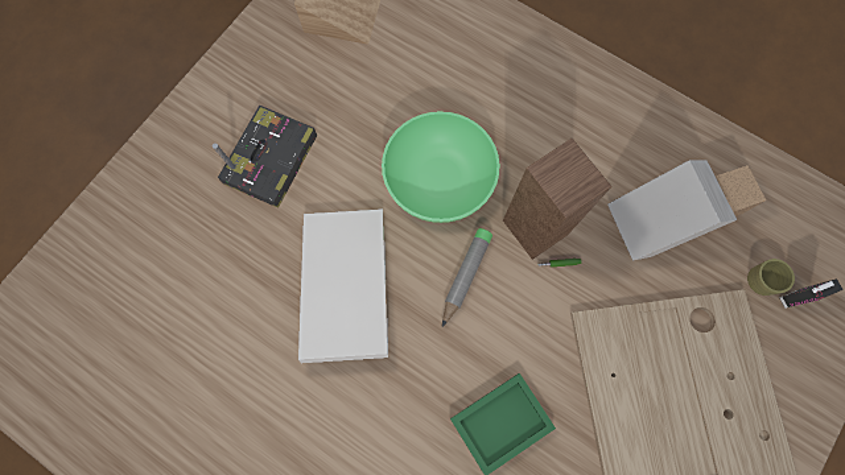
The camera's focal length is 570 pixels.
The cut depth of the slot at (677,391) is 0.4 cm.
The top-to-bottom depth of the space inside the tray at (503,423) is 0.8 cm.
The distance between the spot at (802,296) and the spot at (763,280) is 4.6 cm.
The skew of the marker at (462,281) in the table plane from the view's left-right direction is 65 deg.
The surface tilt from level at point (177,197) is 0 deg.
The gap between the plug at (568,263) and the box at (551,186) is 0.7 cm.
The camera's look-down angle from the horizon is 75 deg.
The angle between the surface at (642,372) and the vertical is 90 deg.
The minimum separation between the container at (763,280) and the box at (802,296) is 0.6 cm.
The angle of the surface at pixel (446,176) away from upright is 90 deg.
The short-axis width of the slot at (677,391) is 4.1 cm.
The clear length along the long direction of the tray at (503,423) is 7.4 cm.
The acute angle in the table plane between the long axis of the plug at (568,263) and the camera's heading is 86 deg.
